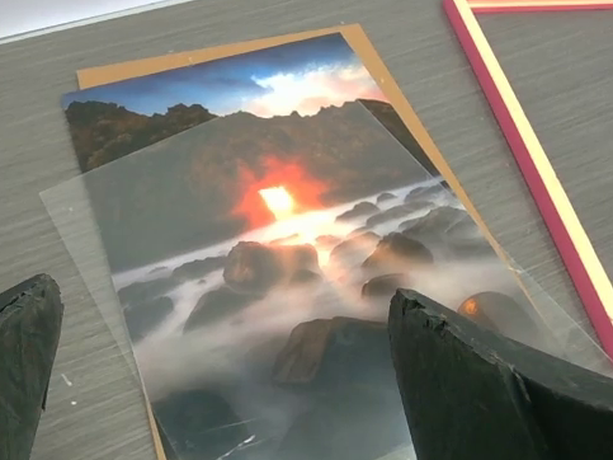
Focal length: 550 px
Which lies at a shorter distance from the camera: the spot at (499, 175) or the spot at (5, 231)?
the spot at (5, 231)

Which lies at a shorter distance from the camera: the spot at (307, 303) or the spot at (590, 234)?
the spot at (307, 303)

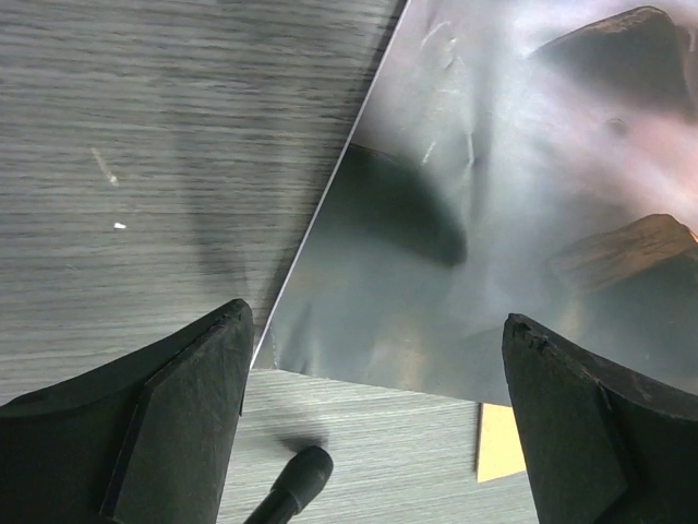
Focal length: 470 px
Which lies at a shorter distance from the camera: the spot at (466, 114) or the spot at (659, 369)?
the spot at (466, 114)

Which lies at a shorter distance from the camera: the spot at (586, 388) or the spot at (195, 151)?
the spot at (586, 388)

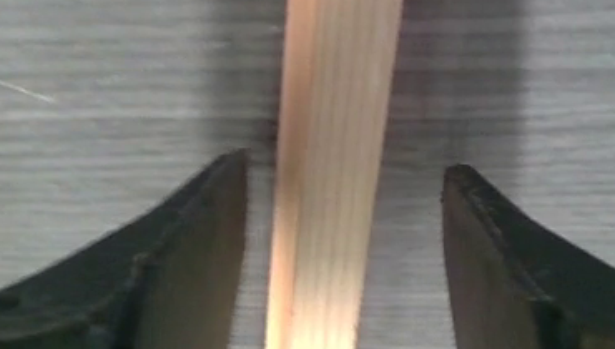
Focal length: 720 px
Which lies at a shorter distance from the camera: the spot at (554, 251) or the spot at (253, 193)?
the spot at (554, 251)

